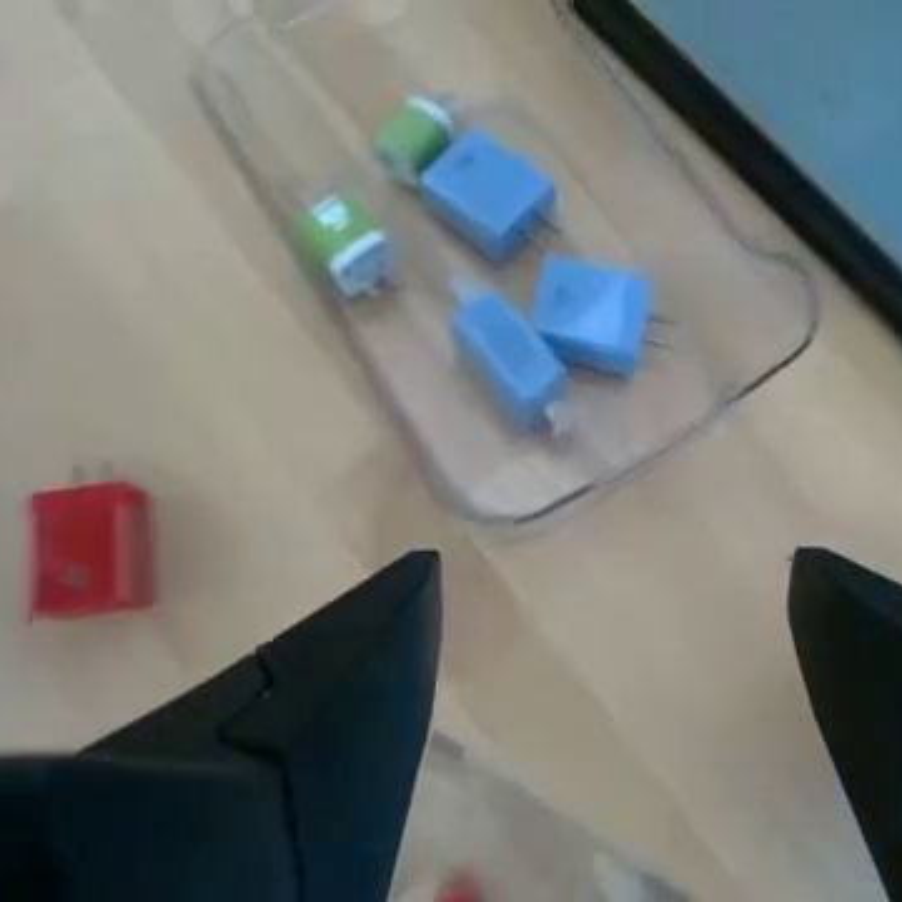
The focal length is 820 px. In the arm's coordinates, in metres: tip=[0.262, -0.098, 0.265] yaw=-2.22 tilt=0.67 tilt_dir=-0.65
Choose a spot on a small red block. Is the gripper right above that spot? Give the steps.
Small red block: pixel (88, 517)
Where the gripper would land: (572, 669)
Error right in the picture ≈ -0.219 m
Error up in the picture ≈ 0.064 m
Picture right, in the arm's axes = (cos(yaw), sin(yaw)) = (cos(-2.22), sin(-2.22)) = (-0.605, -0.797)
Picture up, in the arm's axes = (-sin(yaw), cos(yaw)) = (0.797, -0.605)
Move = error right * picture right + error up * picture up = -0.219 * (-0.605, -0.797) + 0.064 * (0.797, -0.605) = (0.184, 0.136) m
Goal = tip + move = (0.262, -0.098) + (0.184, 0.136) = (0.446, 0.038) m
Length of the move = sqrt(0.184^2 + 0.136^2) = 0.229 m
Lined up (within 0.02 m)? 0.229 >= 0.02, so no
